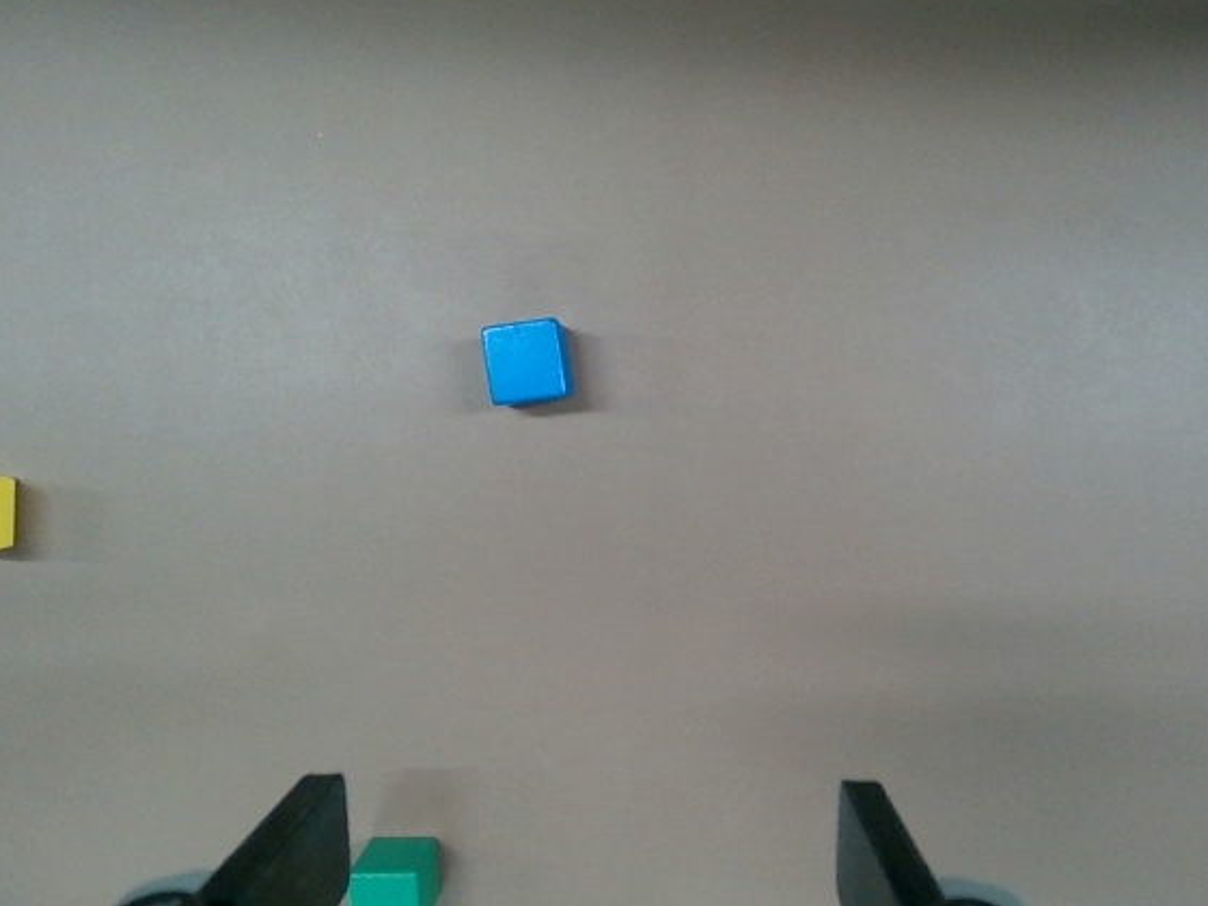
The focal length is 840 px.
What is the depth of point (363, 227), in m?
0.57
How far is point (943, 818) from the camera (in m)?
0.61
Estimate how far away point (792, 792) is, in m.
0.61
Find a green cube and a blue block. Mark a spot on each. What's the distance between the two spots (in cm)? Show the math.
Green cube: at (395, 881), depth ≈ 56.4 cm
Blue block: at (525, 352), depth ≈ 53.3 cm
Difference in the image plane ≈ 36.6 cm
Depth difference = 56.4 - 53.3 = 3.1 cm
Total distance = √(difference in the image plane² + depth difference²) = √(36.6² + 3.1²) = 36.7 cm
